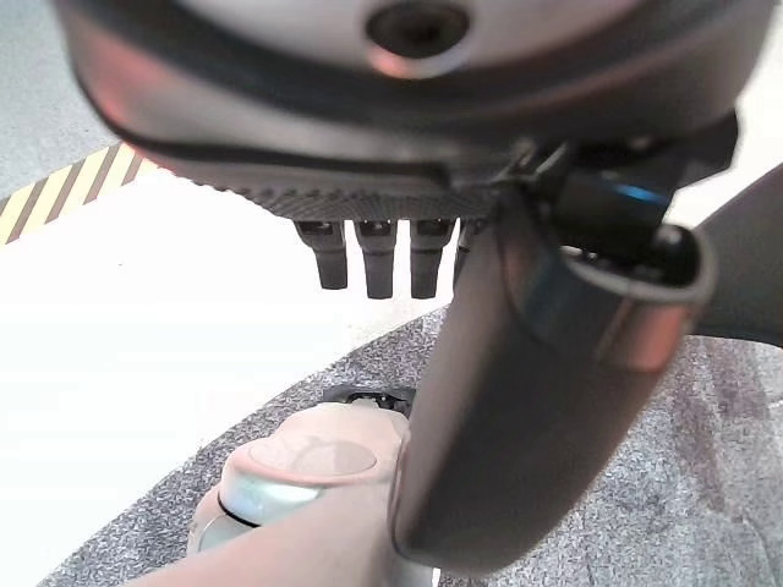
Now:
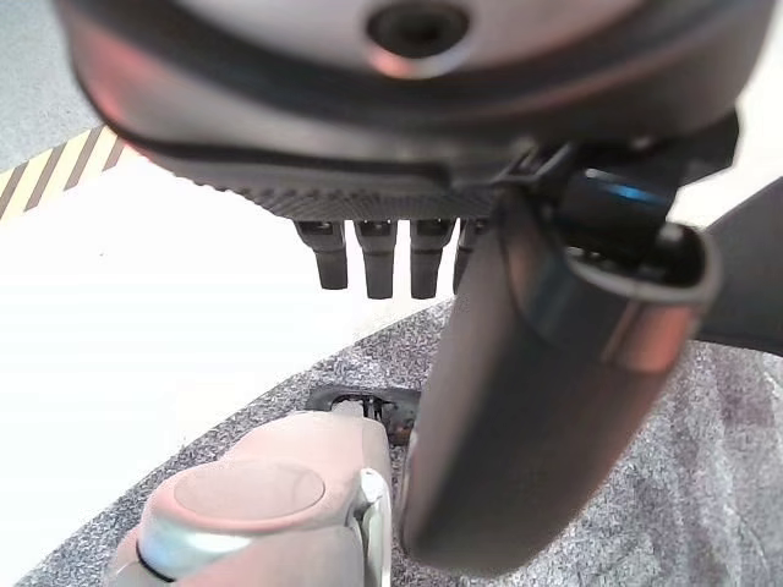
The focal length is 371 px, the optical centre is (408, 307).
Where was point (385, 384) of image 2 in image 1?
[396, 384]
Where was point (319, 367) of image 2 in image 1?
[332, 368]
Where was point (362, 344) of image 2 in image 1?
[372, 345]
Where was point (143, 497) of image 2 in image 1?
[162, 496]
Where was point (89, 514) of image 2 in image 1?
[107, 516]
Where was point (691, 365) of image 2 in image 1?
[687, 361]
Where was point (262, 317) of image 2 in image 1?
[275, 321]
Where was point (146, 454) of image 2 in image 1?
[163, 456]
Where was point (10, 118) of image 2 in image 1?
[30, 135]
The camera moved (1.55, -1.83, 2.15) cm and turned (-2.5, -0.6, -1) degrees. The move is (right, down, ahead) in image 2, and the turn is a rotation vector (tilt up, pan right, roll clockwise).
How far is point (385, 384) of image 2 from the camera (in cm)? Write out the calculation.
In image 1: (396, 384)
Lens distortion: small
With the camera's turn undone = (396, 384) rotated by (2.5, 0.6, 1) degrees = (399, 367)
Disparity in y = 367 − 384 = -17 px
Pixels from centre = 367 − 307 = 60 px
Depth = (focal length × move down − pixels from centre × move ahead) ÷ disparity = (371 × (-1.83) − 60 × 2.15) ÷ (-17) = (-678.93 − 129) ÷ (-17) = -807.93 ÷ (-17) = 47.5 cm
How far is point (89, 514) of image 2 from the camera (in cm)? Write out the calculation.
In image 1: (107, 516)
Lens distortion: small
With the camera's turn undone = (107, 516) rotated by (2.5, 0.6, 1) degrees = (117, 489)
Disparity in x = 117 − 89 = 28 px
Pixels from centre = 117 − 408 = -291 px
Depth = (focal length × move right − pixels from centre × move ahead) ÷ disparity = (371 × 1.55 − (-291) × 2.15) ÷ 28 = (575.05 − (-625.65)) ÷ 28 = 1200.7 ÷ 28 = 42.9 cm
